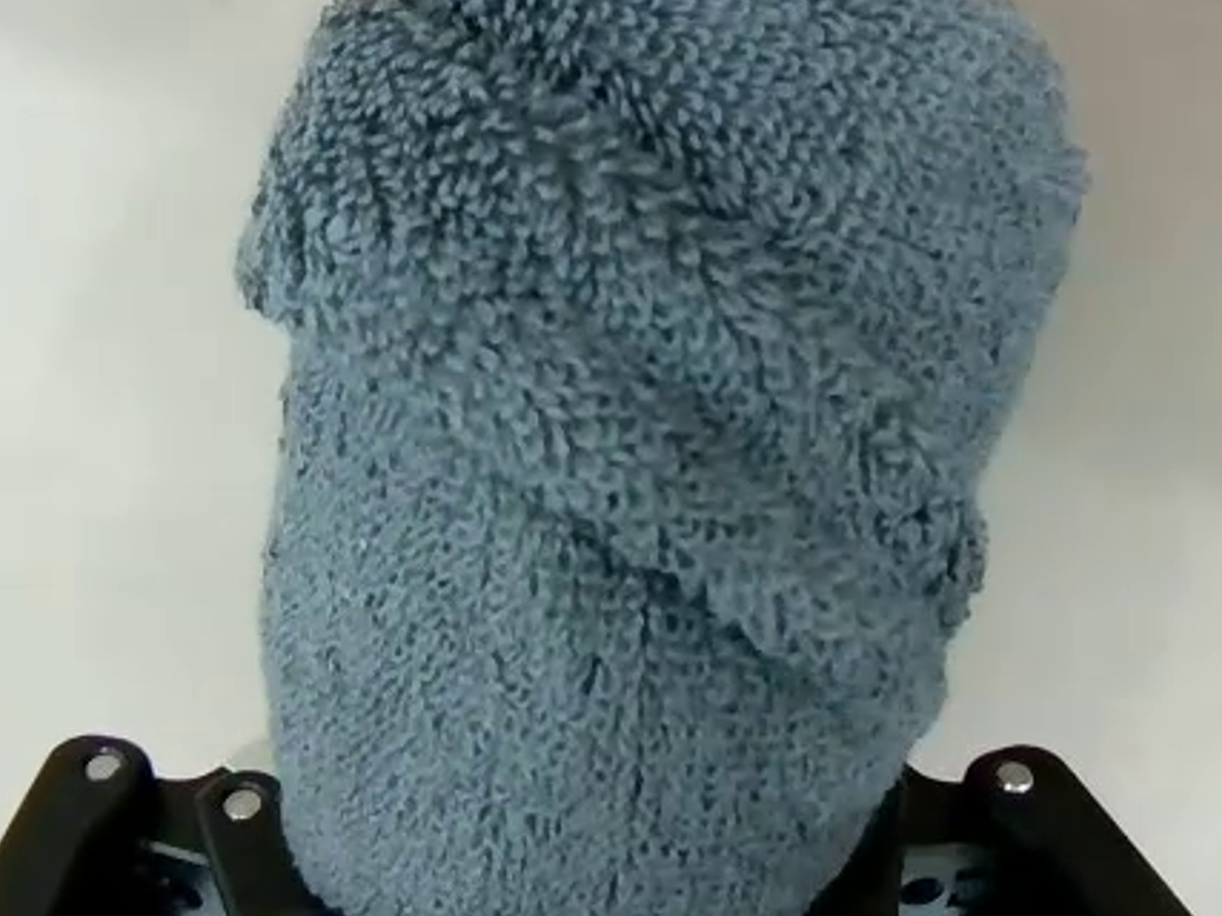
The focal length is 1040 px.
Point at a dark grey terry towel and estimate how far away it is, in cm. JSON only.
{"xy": [659, 239], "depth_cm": 7.3}
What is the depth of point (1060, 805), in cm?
9.2
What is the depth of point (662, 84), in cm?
7.4
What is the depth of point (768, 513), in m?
0.075
